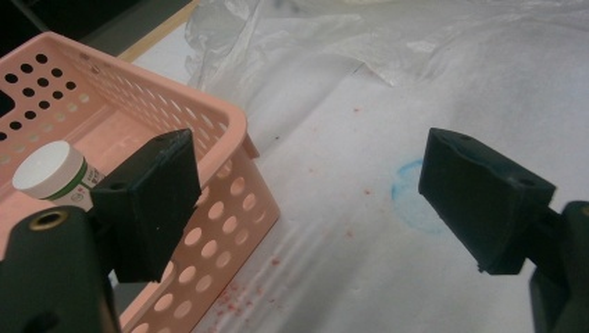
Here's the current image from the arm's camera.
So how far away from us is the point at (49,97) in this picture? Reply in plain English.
The point at (49,97) sits about 0.293 metres away.
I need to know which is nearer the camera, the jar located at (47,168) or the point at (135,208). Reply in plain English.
Looks like the point at (135,208).
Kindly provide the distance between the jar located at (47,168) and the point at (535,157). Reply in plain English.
They're about 0.295 metres apart.
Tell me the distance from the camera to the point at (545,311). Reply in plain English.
Approximately 0.063 metres.
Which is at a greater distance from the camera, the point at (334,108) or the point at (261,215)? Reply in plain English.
The point at (334,108), it's more distant.
